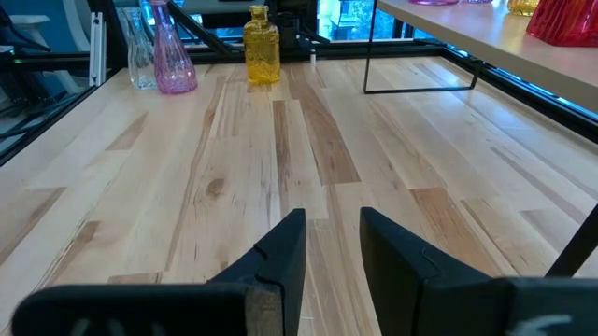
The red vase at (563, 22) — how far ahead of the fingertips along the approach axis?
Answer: Around 5.5 in
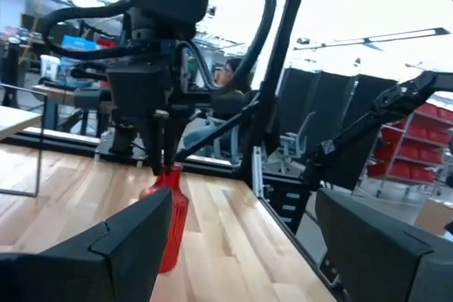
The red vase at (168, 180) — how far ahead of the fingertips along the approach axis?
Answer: Around 7.4 in
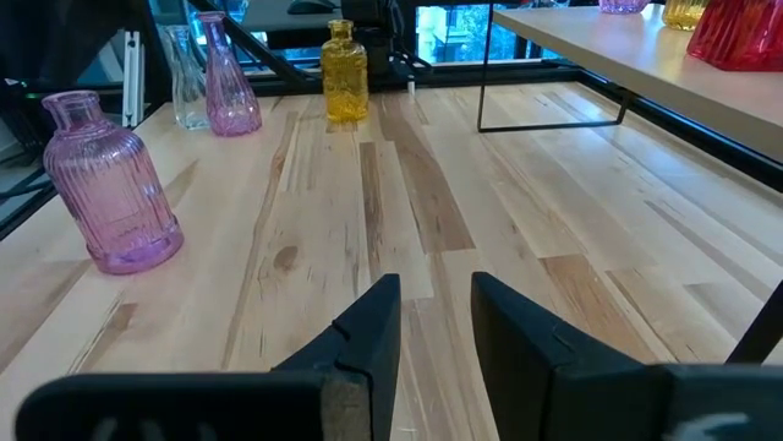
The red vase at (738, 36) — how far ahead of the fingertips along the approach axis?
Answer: Around 5.5 in
